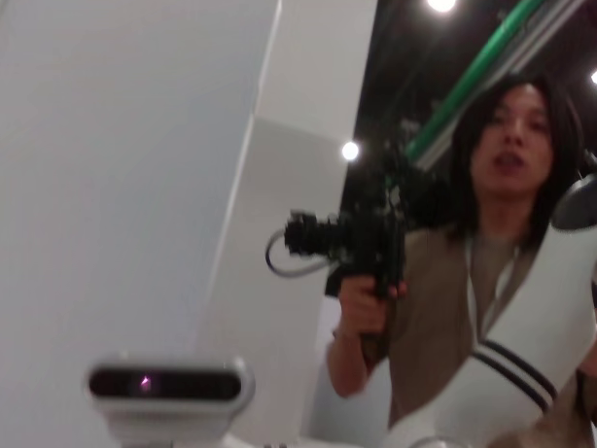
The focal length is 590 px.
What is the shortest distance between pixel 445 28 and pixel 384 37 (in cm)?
37.5

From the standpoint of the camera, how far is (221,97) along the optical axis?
2.717 ft

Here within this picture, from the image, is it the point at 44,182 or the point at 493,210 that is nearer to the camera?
the point at 44,182

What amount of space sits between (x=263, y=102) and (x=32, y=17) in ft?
3.481

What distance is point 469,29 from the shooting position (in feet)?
11.129

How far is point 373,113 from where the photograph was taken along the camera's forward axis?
4.250 m

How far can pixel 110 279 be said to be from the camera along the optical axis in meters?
0.722

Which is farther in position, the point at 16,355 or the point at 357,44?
the point at 357,44

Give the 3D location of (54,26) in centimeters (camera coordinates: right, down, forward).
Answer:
(-32.7, -26.6, 80.2)

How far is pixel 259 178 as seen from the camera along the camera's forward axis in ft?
5.722

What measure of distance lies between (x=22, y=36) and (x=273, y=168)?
3.350 ft

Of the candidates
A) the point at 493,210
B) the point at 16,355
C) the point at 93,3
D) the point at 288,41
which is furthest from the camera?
the point at 288,41

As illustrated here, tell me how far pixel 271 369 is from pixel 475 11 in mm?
2520

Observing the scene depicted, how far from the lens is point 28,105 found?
0.764 meters

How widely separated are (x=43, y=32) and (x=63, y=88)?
87mm

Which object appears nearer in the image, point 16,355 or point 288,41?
point 16,355

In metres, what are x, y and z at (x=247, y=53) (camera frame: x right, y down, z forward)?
(-0.074, -0.246, 0.858)

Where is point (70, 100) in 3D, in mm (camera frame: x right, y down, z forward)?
(-297, -161, 777)

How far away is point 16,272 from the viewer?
0.702 meters

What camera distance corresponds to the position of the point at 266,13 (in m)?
0.887

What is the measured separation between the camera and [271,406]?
5.097 feet

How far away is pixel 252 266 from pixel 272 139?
0.405 metres

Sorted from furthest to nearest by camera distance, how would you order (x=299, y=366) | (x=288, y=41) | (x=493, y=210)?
(x=288, y=41) → (x=299, y=366) → (x=493, y=210)
